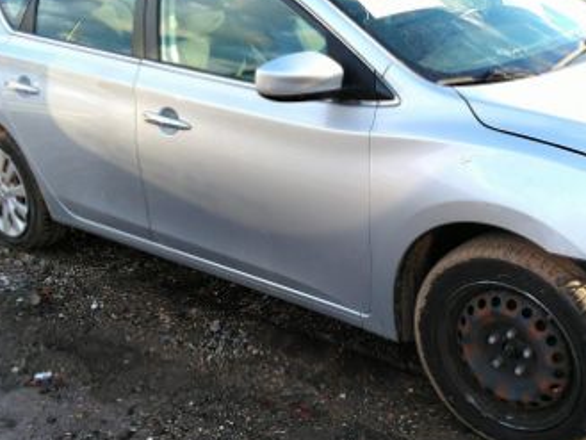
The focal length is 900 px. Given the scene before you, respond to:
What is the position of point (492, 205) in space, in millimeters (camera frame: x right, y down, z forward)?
(629, -44, 2820)

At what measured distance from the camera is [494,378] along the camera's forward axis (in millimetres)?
3032

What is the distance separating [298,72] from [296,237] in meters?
0.71

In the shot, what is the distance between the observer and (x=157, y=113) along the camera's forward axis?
3808 millimetres

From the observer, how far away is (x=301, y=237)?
3440 mm

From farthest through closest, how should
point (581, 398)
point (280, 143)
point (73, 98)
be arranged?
point (73, 98), point (280, 143), point (581, 398)

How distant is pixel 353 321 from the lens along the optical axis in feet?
11.3

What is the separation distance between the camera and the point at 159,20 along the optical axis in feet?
12.8

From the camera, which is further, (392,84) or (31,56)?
(31,56)

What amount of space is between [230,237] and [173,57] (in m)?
0.80

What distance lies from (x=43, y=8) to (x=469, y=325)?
276 cm

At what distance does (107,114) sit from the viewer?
4048 mm

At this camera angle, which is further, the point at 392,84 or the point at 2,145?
the point at 2,145

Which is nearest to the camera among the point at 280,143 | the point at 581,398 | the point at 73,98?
the point at 581,398

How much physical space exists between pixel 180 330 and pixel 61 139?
42.5 inches

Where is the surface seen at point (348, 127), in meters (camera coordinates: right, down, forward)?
(0.19, -0.33, 3.16)

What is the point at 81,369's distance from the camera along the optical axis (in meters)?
3.92

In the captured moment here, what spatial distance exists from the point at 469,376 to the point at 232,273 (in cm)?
115

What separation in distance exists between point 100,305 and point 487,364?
213 centimetres

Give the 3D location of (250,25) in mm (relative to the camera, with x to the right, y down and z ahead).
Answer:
(-170, -773, 3571)

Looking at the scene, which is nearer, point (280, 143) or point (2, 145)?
point (280, 143)

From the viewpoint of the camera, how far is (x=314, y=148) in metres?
3.28

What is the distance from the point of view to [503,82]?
3077mm
